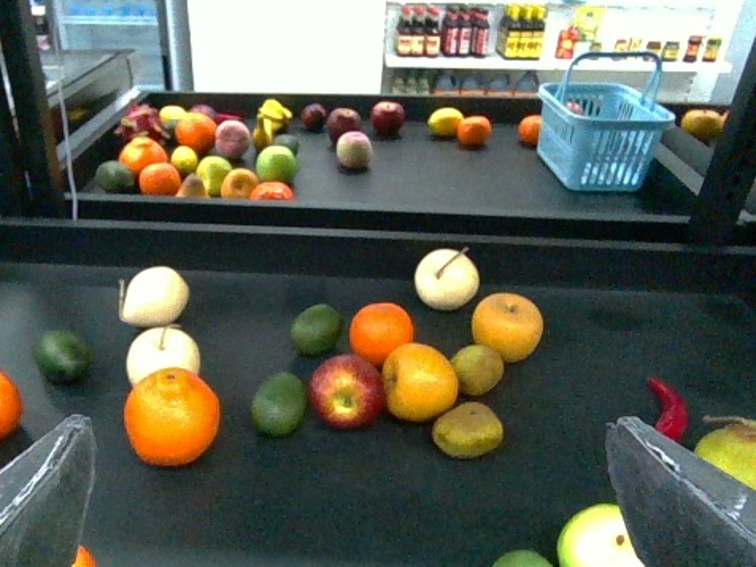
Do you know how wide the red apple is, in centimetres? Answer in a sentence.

The real width of the red apple is roughly 8.2 cm.

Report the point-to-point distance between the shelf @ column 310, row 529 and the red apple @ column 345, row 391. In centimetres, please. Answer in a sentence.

The vector from the shelf to the red apple has a length of 15.4 cm.

